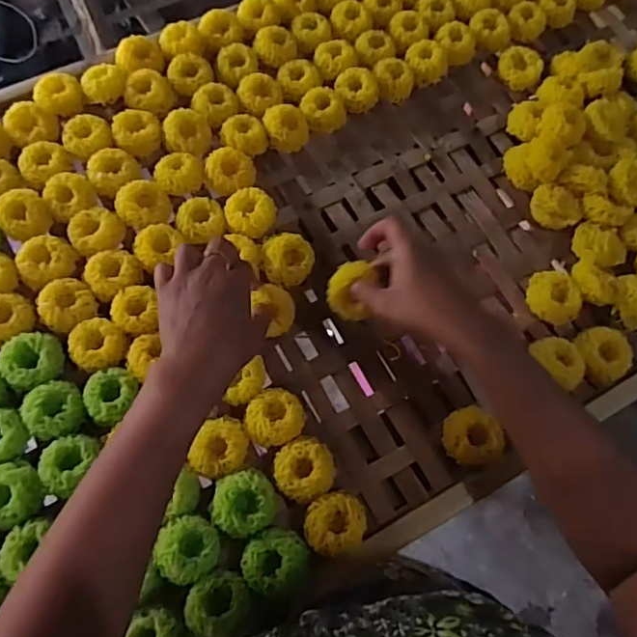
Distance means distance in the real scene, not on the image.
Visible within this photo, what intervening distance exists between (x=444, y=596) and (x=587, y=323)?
1.086 feet

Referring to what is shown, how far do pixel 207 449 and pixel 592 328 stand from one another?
14.92 inches

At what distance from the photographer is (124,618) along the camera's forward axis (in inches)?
14.03

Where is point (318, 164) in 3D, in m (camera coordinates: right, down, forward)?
(-0.001, -0.169, 0.598)

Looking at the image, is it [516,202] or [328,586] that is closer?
[328,586]

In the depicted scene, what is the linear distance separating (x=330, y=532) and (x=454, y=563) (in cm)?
107.9

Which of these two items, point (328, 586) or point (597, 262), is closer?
point (328, 586)

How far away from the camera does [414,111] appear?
0.639 m

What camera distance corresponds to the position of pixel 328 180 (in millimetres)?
597

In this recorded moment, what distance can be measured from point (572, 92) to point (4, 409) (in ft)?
2.200

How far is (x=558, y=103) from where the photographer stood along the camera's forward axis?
596mm

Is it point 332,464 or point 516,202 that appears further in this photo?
point 516,202

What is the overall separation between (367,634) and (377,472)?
0.169 metres

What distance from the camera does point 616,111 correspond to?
0.592m

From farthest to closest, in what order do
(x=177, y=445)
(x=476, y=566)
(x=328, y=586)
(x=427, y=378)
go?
(x=476, y=566)
(x=427, y=378)
(x=328, y=586)
(x=177, y=445)

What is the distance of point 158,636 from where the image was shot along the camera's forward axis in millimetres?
406

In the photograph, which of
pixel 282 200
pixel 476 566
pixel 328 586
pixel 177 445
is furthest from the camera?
pixel 476 566

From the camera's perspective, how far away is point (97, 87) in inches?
22.85

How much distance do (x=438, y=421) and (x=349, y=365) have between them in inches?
3.82

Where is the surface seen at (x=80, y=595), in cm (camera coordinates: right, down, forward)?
(-14.1, 16.4, 32.6)

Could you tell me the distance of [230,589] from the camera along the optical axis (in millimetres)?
424

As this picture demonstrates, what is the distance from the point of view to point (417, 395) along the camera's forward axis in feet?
1.711

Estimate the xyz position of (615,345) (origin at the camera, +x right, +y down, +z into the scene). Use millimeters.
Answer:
(280, 25, 518)
